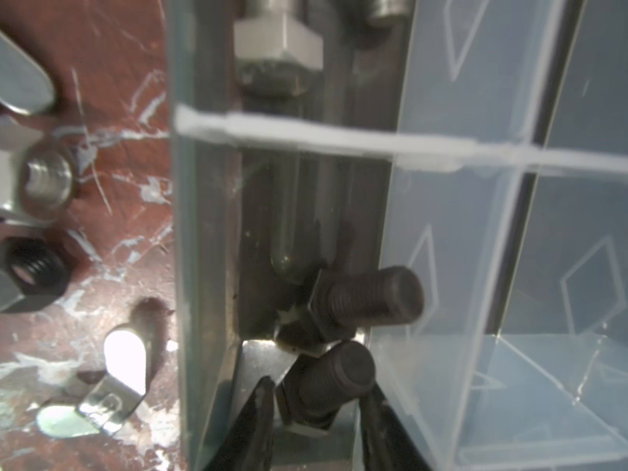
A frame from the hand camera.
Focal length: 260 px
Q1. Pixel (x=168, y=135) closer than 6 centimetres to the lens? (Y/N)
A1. N.

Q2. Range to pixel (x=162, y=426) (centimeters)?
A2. Approx. 11.9 centimetres.

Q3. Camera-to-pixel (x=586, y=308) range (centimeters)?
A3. Approx. 9.2 centimetres.

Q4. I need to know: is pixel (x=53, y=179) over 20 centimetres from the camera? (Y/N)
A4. N.

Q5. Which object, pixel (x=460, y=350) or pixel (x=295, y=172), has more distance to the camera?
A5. Pixel (x=295, y=172).

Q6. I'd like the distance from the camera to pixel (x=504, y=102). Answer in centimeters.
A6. Approx. 5.2 centimetres.

